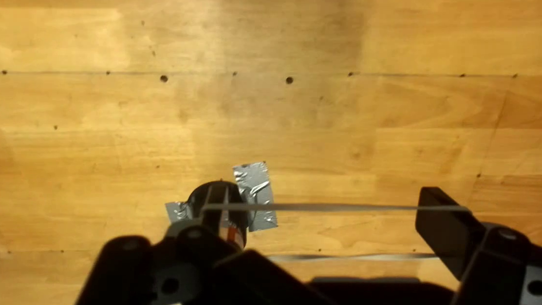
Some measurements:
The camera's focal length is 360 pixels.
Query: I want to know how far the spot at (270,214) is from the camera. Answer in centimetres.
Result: Roughly 55.8 centimetres.
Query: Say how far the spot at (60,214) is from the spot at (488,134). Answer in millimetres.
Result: Close to 636 millimetres.
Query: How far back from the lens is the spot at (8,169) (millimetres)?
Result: 496 millimetres.
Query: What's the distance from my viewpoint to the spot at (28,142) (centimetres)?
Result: That's 47.6 centimetres.
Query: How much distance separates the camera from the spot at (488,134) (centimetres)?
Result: 50.2 centimetres.
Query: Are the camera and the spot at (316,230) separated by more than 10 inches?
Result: yes
